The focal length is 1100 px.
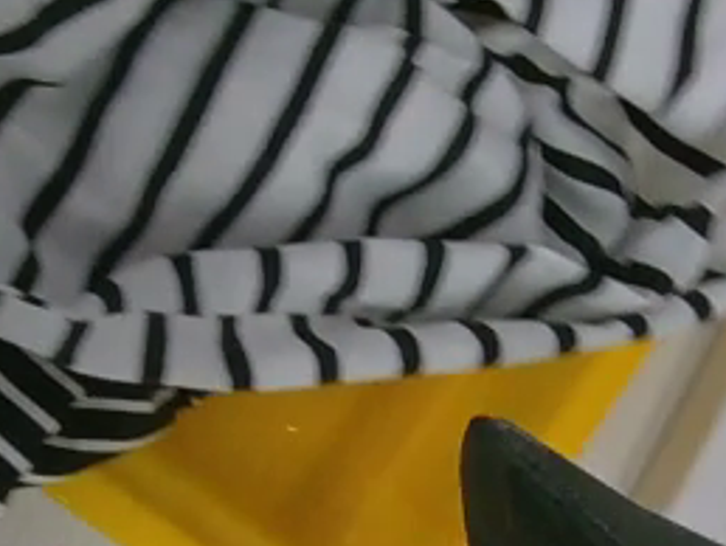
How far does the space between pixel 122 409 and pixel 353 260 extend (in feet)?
0.203

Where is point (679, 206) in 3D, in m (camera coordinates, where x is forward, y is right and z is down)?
(0.267, 0.072, -0.015)

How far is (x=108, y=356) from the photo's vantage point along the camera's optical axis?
199mm

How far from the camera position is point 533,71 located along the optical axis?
281 millimetres

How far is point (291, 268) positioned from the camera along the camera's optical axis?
8.67 inches

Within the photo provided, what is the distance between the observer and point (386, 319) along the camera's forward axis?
231mm

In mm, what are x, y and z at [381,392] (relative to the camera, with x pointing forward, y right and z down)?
(329, 5, 35)

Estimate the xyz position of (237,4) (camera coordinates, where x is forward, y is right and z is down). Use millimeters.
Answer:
(231, -27, -56)

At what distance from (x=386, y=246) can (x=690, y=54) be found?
0.091 metres

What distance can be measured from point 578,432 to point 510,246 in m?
0.065

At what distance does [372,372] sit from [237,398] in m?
0.105

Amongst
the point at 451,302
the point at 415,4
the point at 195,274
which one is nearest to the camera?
the point at 195,274

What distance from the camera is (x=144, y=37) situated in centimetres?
22.0

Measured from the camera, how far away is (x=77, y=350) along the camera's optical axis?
19.7 cm

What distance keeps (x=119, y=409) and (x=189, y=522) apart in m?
0.046

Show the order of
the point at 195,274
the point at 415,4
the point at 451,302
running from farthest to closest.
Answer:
the point at 415,4
the point at 451,302
the point at 195,274

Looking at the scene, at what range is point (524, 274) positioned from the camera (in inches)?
9.57

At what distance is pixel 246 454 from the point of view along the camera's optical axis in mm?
319

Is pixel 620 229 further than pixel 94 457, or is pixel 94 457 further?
pixel 620 229

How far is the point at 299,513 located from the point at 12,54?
0.169m

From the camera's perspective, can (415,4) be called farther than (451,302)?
Yes

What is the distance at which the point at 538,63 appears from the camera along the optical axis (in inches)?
11.01

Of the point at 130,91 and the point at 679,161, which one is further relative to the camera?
the point at 679,161
